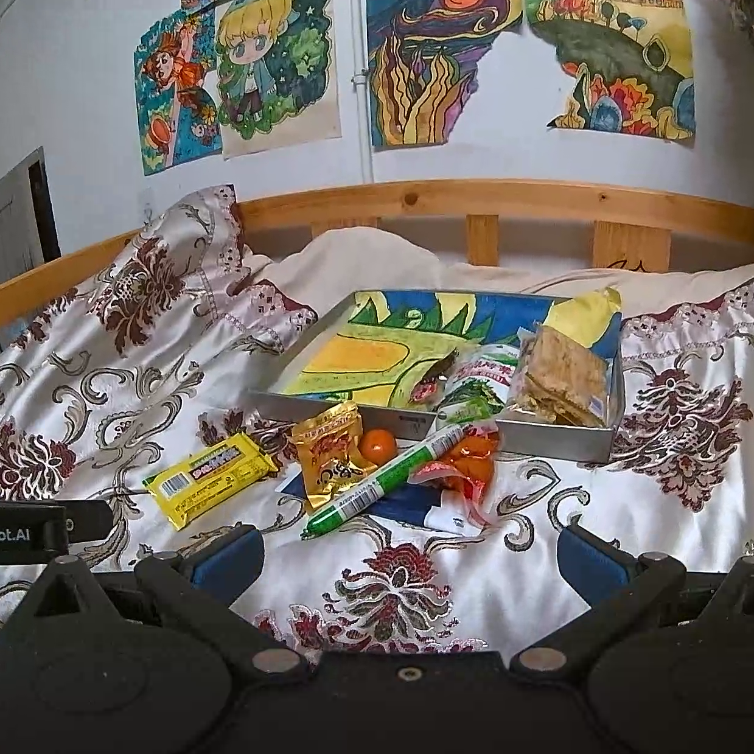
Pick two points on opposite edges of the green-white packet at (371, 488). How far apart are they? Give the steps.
Physical size ≈ 14.6 cm
Opposite edges: (301, 536), (464, 426)
Apparent size = √((464 − 301)² + (536 − 426)²) = 197 px
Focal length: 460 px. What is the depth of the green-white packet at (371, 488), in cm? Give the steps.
Depth = focal length × physical size ÷ apparent size = 460 × 14.6 ÷ 197 = 34.1 cm
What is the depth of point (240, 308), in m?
0.55
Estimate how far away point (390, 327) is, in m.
0.58
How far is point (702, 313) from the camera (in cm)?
45.0
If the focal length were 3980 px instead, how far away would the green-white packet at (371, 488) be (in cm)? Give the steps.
Depth = focal length × physical size ÷ apparent size = 3980 × 14.6 ÷ 197 = 295.0 cm
